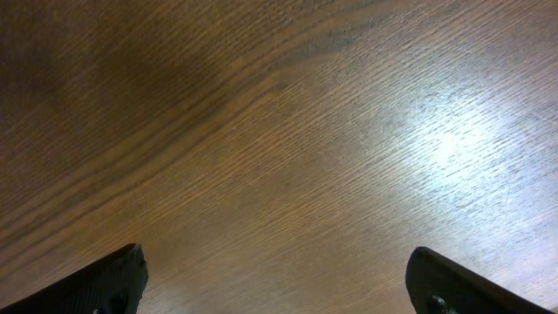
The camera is 16.5 centimetres above the table.
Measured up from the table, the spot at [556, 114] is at 0.0 centimetres.
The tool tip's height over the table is 9.0 centimetres.
